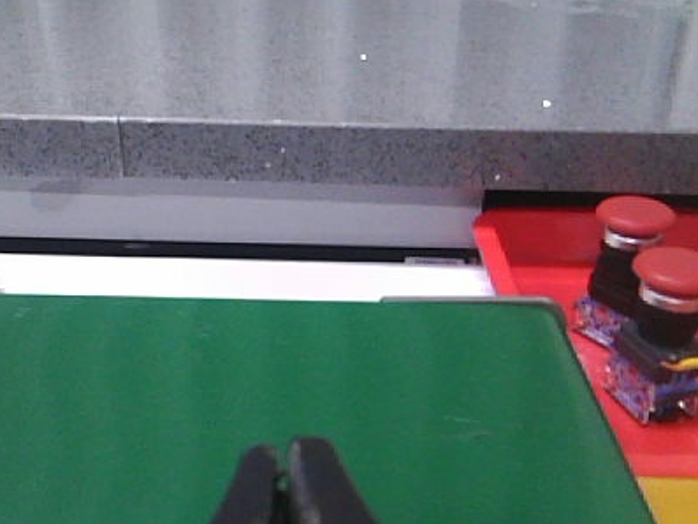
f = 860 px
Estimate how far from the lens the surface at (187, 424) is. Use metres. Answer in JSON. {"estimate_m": 0.299}
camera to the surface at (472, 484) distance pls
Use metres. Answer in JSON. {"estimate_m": 0.279}
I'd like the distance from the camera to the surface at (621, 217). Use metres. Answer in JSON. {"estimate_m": 0.447}
